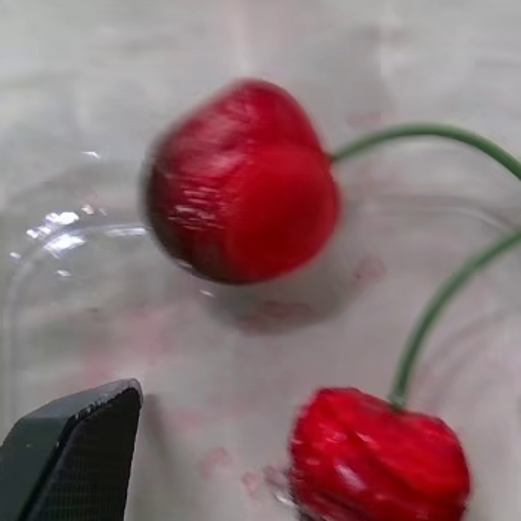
Measure the width of the red cherry near (242, 192) from the image. (Unit: mm)
31 millimetres
Find the distance between the red cherry near (242, 192) and the camera.
A) 53 millimetres B) 89 millimetres
B
